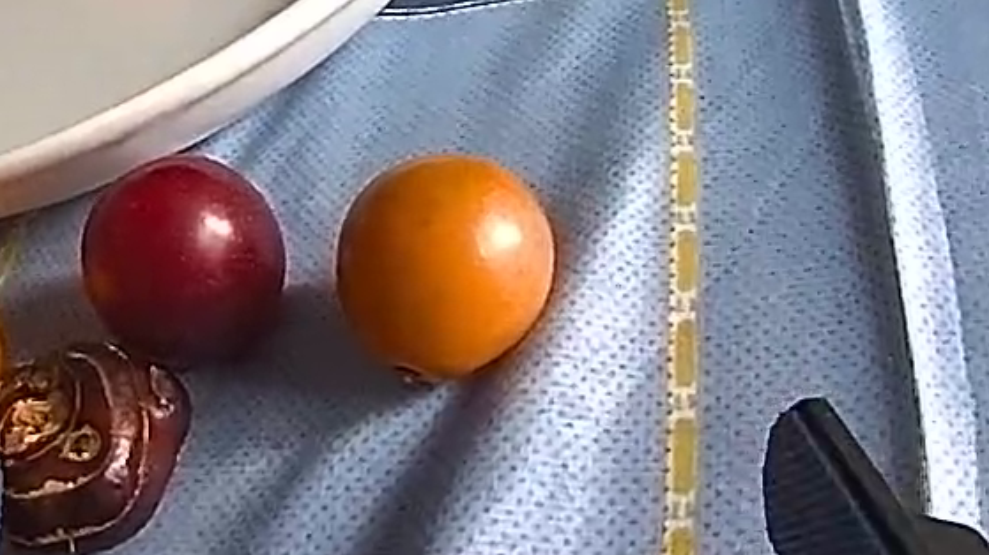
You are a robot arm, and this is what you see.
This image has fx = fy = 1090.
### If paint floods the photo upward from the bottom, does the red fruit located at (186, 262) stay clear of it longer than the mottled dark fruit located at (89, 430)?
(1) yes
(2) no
(1)

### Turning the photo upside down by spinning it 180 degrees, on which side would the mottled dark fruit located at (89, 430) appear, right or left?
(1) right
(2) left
(1)

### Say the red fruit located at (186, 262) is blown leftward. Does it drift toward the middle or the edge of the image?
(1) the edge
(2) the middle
(1)

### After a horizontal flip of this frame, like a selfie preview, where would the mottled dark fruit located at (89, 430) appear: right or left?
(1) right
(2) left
(1)

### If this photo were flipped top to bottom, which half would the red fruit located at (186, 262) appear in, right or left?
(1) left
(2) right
(1)

